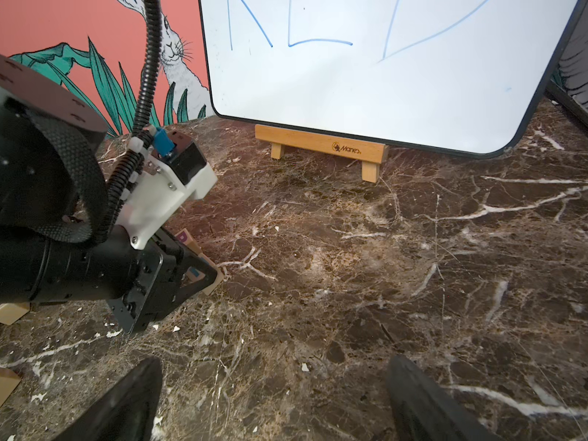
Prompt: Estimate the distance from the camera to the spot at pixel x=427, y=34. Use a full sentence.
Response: The distance between the lens and the spot at pixel x=427, y=34 is 0.252m.

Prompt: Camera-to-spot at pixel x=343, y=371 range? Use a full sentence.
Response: From where the picture was taken, the spot at pixel x=343, y=371 is about 0.217m away.

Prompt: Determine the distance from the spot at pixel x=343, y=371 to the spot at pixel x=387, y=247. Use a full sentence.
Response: The Euclidean distance from the spot at pixel x=343, y=371 to the spot at pixel x=387, y=247 measures 0.129m.

